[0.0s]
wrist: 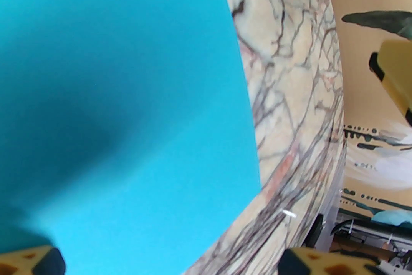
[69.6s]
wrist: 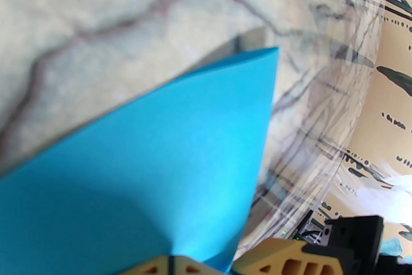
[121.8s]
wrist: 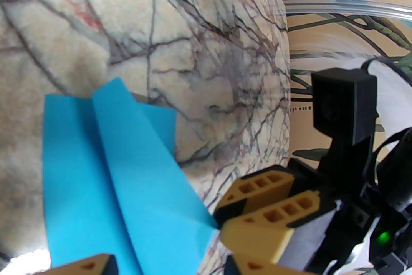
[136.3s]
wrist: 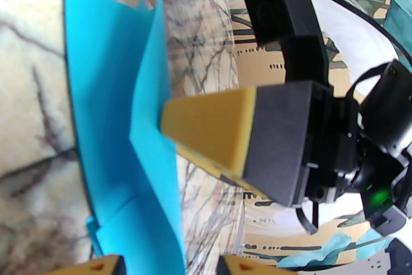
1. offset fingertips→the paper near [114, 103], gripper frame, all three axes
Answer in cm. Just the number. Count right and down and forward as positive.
(-2, -4, 5)
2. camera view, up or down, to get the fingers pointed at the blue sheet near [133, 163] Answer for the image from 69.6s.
up
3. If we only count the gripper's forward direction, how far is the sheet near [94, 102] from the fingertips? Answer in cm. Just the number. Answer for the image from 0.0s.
3
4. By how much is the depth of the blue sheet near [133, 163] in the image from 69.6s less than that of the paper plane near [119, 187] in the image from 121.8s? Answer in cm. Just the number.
7
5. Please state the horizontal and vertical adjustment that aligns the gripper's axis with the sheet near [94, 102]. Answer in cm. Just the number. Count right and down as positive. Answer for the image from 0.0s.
(-2, -5)
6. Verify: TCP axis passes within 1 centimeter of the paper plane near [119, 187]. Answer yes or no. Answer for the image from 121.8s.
no
